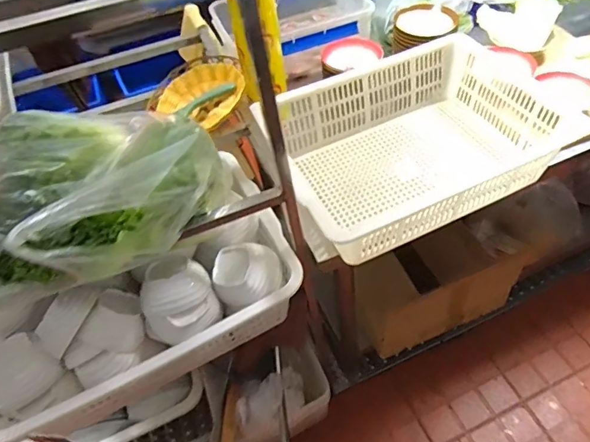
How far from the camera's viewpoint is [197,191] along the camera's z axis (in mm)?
604

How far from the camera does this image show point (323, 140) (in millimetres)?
946

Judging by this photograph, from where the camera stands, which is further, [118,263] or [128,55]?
[128,55]

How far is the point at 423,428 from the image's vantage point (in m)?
1.280

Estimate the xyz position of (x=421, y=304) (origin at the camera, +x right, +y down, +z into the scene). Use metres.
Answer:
(0.303, 0.199, 1.097)

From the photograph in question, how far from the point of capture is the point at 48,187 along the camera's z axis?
0.583 metres

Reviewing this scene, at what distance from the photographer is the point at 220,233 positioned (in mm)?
796

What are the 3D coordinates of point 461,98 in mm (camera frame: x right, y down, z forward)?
(353, -260, 957)

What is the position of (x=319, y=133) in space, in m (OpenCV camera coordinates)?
(0.051, -0.179, 0.934)

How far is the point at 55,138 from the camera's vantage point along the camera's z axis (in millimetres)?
606

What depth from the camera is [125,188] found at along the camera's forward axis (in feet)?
1.729

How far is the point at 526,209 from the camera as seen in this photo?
4.083 ft

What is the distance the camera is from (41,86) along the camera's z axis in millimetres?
929

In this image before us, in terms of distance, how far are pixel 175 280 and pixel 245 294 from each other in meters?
0.108

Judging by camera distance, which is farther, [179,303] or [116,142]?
[179,303]

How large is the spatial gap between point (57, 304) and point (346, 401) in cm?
92.6

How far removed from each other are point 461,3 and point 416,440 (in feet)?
3.727

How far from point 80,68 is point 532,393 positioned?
1.387m

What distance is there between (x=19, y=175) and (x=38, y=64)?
0.475 m

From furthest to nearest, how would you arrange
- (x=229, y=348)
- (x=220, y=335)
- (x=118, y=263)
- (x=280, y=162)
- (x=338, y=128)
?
(x=338, y=128), (x=229, y=348), (x=220, y=335), (x=280, y=162), (x=118, y=263)

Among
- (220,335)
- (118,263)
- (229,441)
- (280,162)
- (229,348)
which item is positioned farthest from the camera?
(229,441)

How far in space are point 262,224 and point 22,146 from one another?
0.395 meters

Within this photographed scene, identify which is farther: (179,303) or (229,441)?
(229,441)
